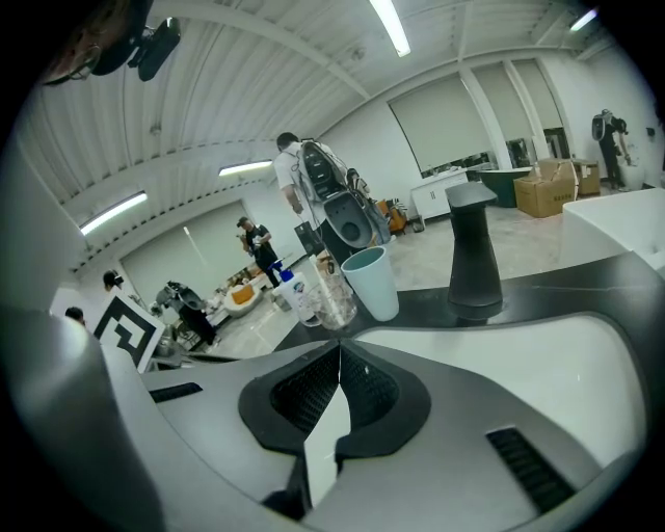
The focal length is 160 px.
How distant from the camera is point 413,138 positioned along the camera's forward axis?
2408 mm

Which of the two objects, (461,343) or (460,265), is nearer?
(460,265)

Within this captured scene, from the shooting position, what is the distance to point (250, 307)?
310.6 centimetres

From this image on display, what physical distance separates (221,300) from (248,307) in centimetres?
88.0

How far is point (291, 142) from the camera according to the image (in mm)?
1099

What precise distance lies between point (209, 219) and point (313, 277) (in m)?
3.168

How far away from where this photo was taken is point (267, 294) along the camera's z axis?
358.9cm

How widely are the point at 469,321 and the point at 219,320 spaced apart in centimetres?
434.7

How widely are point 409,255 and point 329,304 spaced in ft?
6.647

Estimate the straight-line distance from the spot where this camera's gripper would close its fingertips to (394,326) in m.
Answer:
0.192

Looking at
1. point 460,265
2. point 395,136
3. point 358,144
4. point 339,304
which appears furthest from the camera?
point 358,144

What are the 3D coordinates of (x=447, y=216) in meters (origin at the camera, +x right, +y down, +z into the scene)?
(2.037, -0.932, 2.592)

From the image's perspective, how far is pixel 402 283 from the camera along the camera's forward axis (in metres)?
1.619

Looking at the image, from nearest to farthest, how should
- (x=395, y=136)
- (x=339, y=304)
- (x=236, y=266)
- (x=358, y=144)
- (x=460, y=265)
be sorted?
1. (x=460, y=265)
2. (x=339, y=304)
3. (x=395, y=136)
4. (x=358, y=144)
5. (x=236, y=266)

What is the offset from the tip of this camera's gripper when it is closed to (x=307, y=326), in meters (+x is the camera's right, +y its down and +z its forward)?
(-0.077, 0.102, 0.269)

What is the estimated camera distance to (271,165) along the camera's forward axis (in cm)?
374.3

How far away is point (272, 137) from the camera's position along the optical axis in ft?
8.141

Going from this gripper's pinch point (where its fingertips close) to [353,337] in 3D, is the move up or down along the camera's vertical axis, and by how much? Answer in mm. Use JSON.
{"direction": "down", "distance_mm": 85}

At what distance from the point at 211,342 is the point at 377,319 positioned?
137.78 inches

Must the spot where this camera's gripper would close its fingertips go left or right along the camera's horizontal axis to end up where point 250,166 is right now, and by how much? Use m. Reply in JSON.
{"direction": "left", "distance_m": 1.753}

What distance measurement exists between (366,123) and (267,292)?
4491 mm

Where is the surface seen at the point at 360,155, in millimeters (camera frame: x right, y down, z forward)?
(423, -2393, 2990)

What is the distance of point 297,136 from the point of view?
2894 mm

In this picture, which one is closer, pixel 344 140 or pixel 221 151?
pixel 221 151

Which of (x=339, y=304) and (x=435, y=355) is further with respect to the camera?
(x=339, y=304)

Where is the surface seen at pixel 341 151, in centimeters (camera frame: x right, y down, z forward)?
(1.8, -259.0, 309.9)

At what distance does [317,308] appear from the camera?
0.306m
